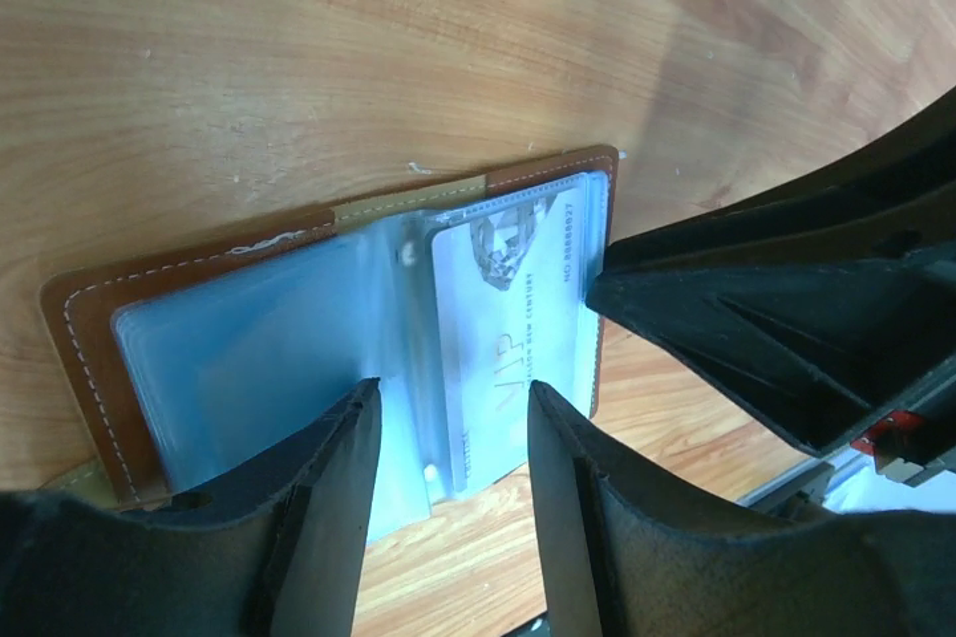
<question>hey, in this photo is the pale silvery credit card seen at (506, 258) on the left or right side of the card holder seen at (104, 301)?</question>
<answer>right</answer>
<question>In terms of distance from the camera, is the card holder seen at (104, 301) closer or farther than the pale silvery credit card seen at (506, 258)?</question>
<answer>closer</answer>
